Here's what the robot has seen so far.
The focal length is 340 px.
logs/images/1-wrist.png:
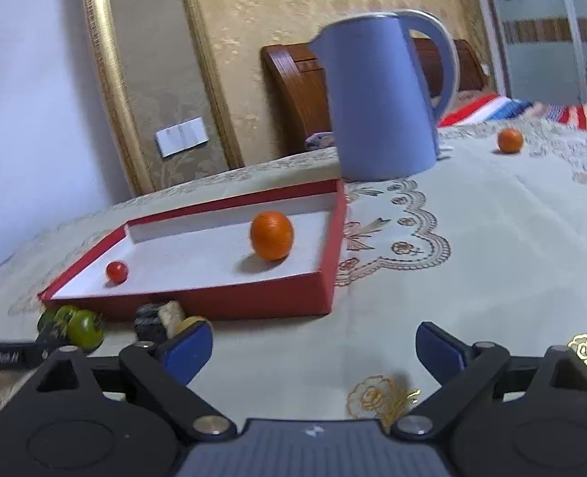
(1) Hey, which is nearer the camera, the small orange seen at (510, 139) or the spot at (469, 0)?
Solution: The small orange seen at (510, 139).
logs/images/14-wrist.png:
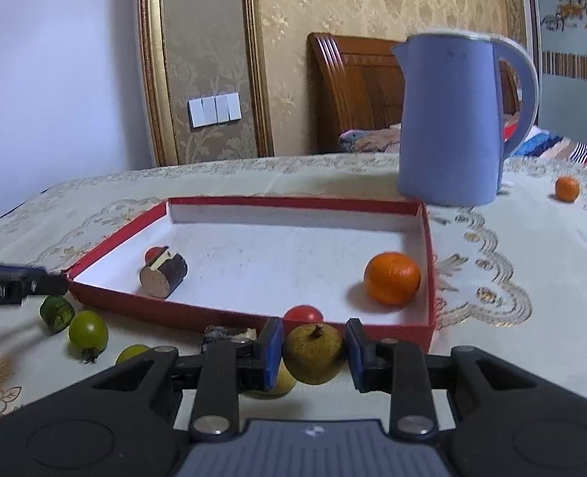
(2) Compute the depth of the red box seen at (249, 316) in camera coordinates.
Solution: About 21.4cm.
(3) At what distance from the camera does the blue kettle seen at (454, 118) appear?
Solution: About 38.7cm.
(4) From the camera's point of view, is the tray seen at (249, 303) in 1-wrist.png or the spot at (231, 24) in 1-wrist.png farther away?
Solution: The spot at (231, 24) in 1-wrist.png.
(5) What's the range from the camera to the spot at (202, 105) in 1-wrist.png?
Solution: About 114.1cm.
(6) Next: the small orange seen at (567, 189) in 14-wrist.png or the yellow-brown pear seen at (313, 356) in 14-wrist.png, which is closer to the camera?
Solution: The yellow-brown pear.
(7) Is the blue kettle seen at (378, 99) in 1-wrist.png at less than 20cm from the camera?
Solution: No.
